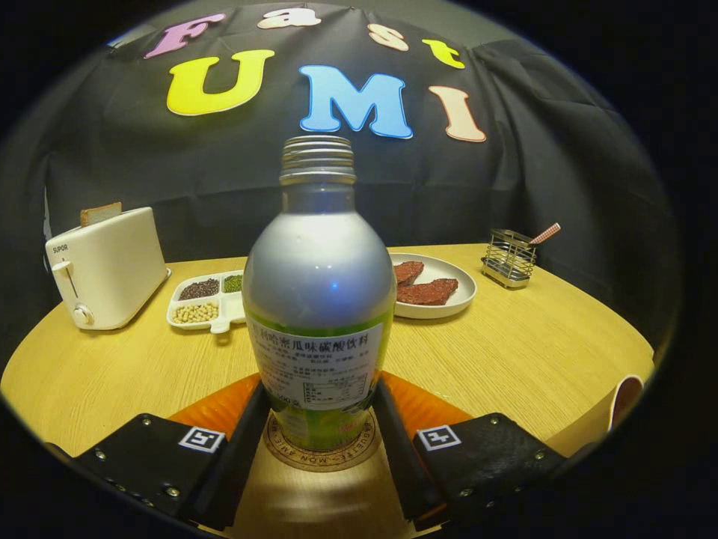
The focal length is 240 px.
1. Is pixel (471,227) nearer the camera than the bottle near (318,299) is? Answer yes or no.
no
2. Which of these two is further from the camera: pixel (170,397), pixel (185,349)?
pixel (185,349)
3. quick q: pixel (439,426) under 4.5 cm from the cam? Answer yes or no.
no
